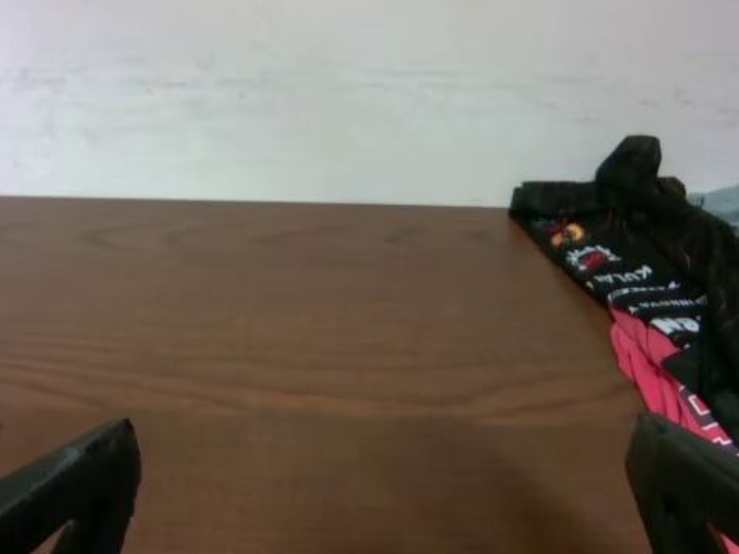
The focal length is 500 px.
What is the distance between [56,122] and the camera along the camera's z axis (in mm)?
576

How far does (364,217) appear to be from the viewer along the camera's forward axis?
0.583m

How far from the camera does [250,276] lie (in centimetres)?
47.0

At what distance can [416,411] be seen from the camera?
32.7 centimetres

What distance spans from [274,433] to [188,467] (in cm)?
5.2

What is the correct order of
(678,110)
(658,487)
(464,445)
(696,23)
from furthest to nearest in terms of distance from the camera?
(678,110), (696,23), (464,445), (658,487)

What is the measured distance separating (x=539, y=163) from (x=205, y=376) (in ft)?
1.415

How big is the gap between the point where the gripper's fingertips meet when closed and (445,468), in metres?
0.213

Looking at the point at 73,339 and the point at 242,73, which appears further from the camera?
the point at 242,73

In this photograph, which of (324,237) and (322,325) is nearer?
(322,325)

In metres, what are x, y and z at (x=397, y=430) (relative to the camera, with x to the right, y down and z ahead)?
(0.018, 0.096, 0.314)

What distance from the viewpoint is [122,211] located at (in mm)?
592

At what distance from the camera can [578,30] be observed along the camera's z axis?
1.645 feet

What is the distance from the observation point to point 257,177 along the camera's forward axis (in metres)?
0.599

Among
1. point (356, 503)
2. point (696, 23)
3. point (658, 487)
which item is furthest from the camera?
point (696, 23)

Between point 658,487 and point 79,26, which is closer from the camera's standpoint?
point 658,487

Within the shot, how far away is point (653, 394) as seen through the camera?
0.326m

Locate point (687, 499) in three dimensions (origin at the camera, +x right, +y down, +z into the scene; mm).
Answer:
(50, 35, 77)

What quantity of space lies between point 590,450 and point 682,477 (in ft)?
0.816

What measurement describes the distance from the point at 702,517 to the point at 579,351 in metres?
0.325

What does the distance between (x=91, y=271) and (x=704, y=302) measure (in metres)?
0.527

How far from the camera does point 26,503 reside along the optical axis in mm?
68

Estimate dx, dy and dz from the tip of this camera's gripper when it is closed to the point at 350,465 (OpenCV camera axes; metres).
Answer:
(-0.013, 0.075, 0.196)

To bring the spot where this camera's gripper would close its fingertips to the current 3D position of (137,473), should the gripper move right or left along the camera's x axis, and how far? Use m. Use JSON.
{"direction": "left", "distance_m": 0.047}

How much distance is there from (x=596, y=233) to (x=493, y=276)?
4.71 inches

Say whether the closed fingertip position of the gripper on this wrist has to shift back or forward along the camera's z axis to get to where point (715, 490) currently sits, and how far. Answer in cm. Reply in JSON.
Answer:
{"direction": "back", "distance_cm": 2.4}

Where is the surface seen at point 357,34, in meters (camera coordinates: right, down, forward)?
(-0.012, -0.250, 0.513)
